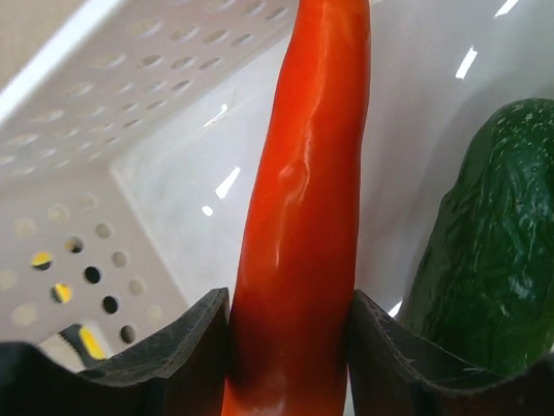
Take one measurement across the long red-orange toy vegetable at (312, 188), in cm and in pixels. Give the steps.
Physical span ≈ 2.7 cm
Edges: (255, 183), (359, 192)
Span in the image = √((359 - 255)² + (192 - 183)²) = 104 px
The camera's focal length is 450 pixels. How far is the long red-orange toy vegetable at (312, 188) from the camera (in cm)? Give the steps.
Depth = focal length · physical span / span in the image = 450 · 2.7 / 104 = 11.7 cm
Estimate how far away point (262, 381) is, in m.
0.114
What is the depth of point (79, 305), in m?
0.178
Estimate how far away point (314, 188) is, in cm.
11.2
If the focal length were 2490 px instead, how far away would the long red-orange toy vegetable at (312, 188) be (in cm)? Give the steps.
Depth = focal length · physical span / span in the image = 2490 · 2.7 / 104 = 64.6 cm
